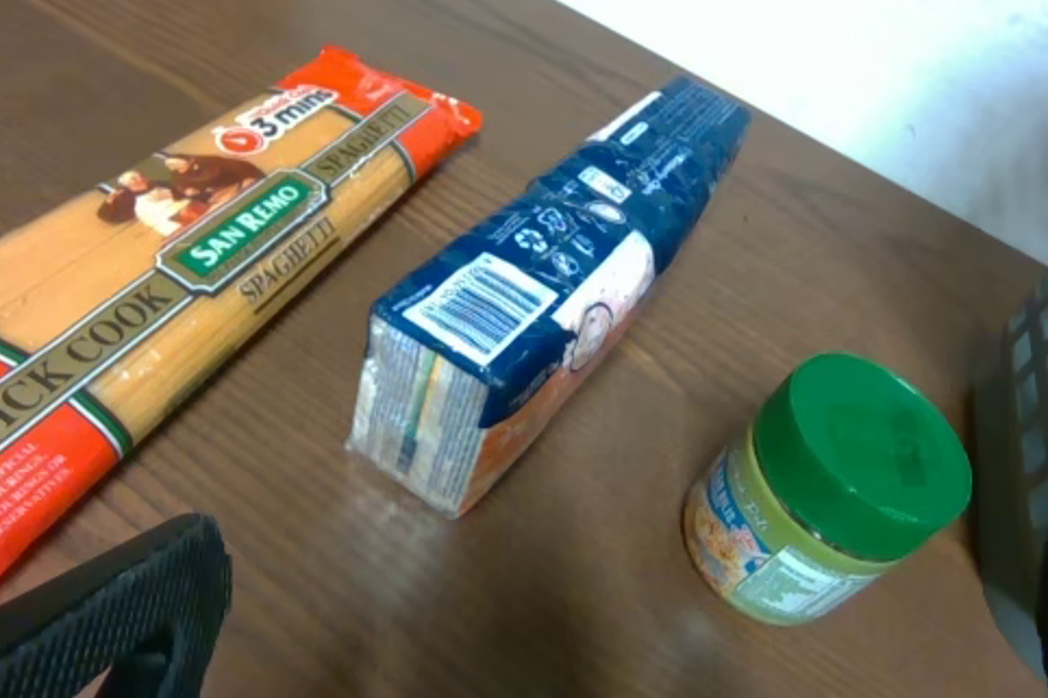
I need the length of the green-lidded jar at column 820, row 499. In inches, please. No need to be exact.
4 in

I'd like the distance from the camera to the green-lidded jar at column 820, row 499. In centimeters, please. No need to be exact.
21 cm

